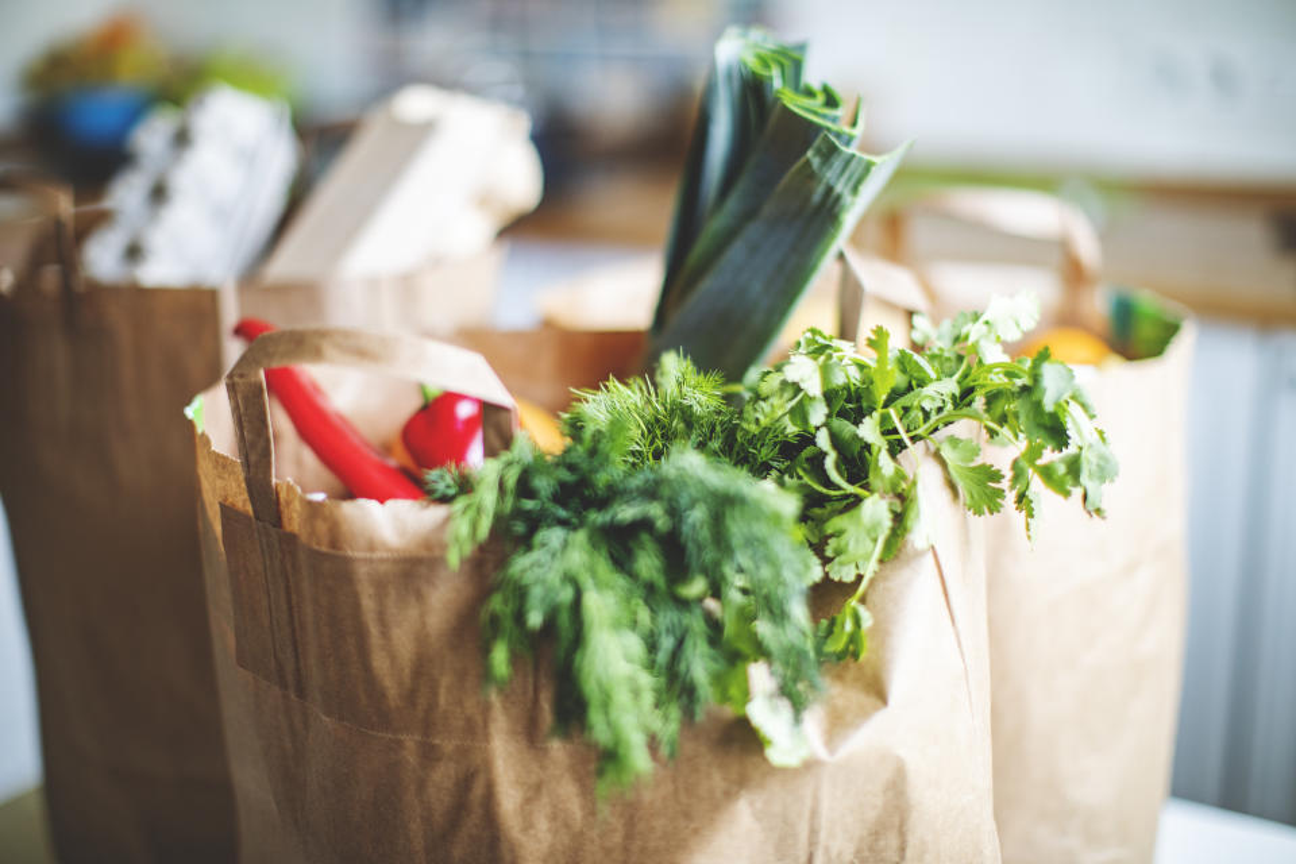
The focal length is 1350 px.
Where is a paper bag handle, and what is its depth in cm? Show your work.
Pixel: (355, 357)
Endpoints: (231, 408), (490, 367)
Apparent size = √((490 − 231)² + (408 − 367)²) = 262 px
Actual size ≈ 10.1 cm
Distance from the camera = focal length × actual size ÷ apparent size = 1350 × 10.1 ÷ 262 = 52.0 cm
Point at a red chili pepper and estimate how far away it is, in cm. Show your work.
Pixel: (331, 431)
Endpoints: (235, 327), (392, 498)
Apparent size = √((392 − 235)² + (498 − 327)²) = 232 px
Actual size ≈ 11.2 cm
Distance from the camera = focal length × actual size ÷ apparent size = 1350 × 11.2 ÷ 232 = 65.2 cm
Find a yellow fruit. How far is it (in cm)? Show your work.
Pixel: (1069, 346)
Endpoints: (1022, 346), (1111, 351)
Apparent size = √((1111 − 1022)² + (351 − 346)²) = 89 px
Actual size ≈ 5.3 cm
Distance from the camera = focal length × actual size ÷ apparent size = 1350 × 5.3 ÷ 89 = 80.4 cm
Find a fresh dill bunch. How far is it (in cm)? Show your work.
Pixel: (641, 586)
Endpoints: (469, 492), (820, 686)
Apparent size = √((820 − 469)² + (686 − 492)²) = 401 px
Actual size ≈ 14.2 cm
Distance from the camera = focal length × actual size ÷ apparent size = 1350 × 14.2 ÷ 401 = 47.8 cm
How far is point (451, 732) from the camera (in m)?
0.513
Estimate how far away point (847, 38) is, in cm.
206.1
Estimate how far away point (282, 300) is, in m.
0.732
